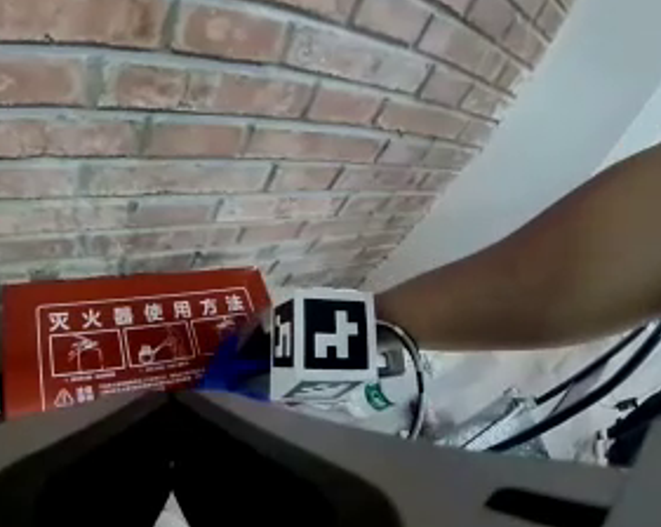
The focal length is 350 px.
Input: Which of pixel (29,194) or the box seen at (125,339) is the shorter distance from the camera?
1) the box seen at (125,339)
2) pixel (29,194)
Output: 2
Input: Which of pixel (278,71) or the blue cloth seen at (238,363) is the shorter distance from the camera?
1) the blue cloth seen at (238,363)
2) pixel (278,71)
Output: 2
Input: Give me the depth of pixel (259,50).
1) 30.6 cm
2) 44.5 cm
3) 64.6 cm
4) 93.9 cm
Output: 1
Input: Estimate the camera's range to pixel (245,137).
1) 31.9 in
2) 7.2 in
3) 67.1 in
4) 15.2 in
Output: 4
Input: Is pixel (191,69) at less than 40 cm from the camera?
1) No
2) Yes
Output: 2
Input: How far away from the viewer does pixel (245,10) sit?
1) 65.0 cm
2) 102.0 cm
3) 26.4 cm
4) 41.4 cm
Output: 3
